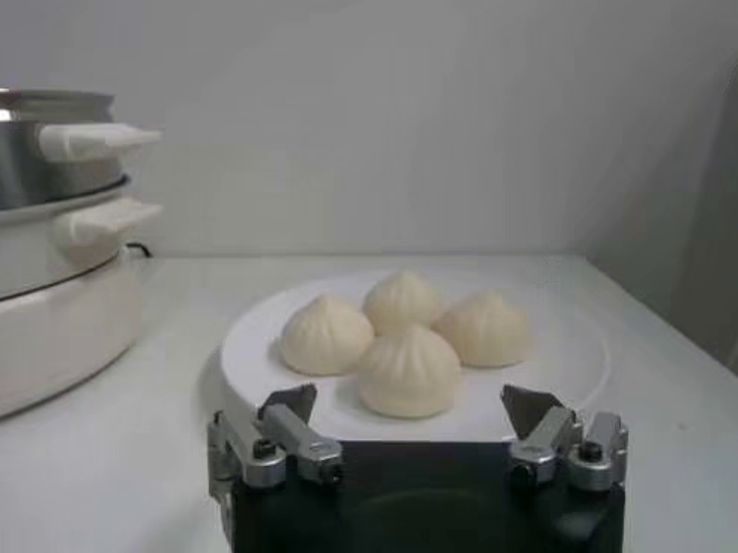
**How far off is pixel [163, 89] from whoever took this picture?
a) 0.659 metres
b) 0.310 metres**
a) 0.659 metres

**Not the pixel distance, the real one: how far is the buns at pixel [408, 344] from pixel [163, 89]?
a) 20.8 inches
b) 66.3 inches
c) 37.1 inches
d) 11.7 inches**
a) 20.8 inches

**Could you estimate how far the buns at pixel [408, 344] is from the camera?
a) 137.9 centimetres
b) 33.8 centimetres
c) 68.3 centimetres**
b) 33.8 centimetres

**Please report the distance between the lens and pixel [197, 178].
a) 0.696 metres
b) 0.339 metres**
a) 0.696 metres

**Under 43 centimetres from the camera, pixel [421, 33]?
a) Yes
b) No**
b) No

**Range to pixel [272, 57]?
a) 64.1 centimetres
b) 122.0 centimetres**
a) 64.1 centimetres

